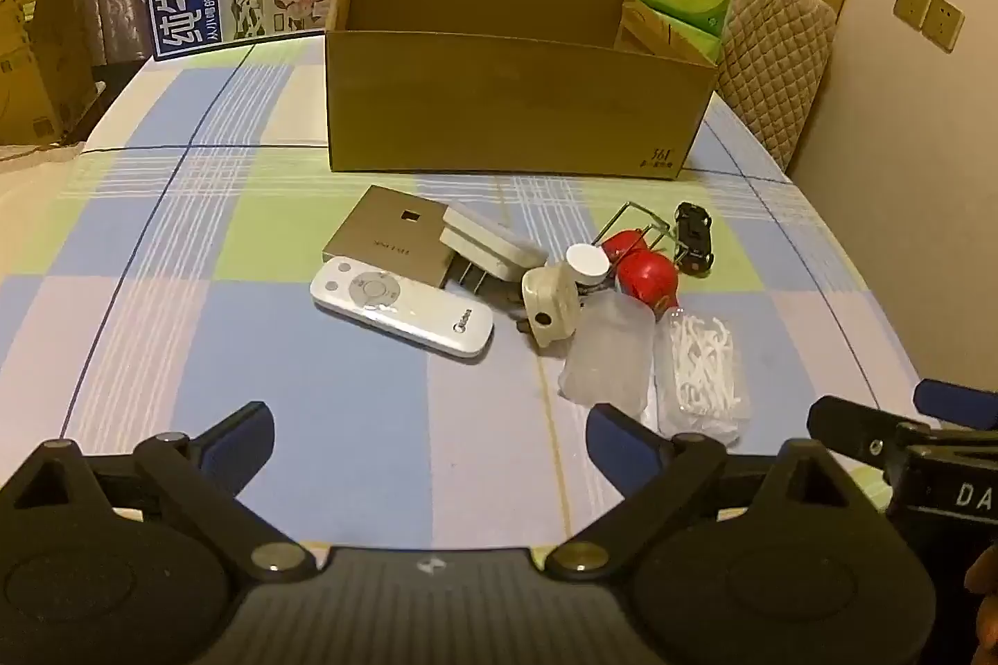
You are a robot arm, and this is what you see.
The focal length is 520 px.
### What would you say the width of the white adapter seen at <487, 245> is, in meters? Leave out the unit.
0.030

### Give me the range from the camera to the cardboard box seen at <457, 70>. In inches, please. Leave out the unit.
14.3

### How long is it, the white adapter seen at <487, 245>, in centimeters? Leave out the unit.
6.3

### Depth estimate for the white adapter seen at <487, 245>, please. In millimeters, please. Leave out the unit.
313

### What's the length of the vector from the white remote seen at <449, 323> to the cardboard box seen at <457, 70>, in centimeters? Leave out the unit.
19.0

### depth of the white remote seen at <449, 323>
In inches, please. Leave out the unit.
12.3

